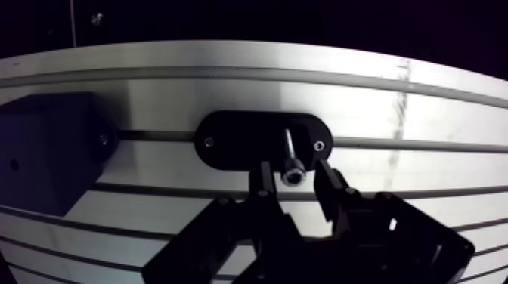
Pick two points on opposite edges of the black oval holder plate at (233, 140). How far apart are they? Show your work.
Physical span ≈ 10.3 cm
Opposite edges: (194, 139), (332, 144)
Span in pixels = √((332 − 194)² + (144 − 139)²) = 138 px
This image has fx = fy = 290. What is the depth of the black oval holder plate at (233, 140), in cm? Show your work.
Depth = focal length × physical span ÷ span in pixels = 290 × 10.3 ÷ 138 = 21.6 cm
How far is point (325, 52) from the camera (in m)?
0.200
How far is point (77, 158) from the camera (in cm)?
18.9
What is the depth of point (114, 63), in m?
0.203
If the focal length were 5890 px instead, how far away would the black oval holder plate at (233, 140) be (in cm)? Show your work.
Depth = focal length × physical span ÷ span in pixels = 5890 × 10.3 ÷ 138 = 439.6 cm
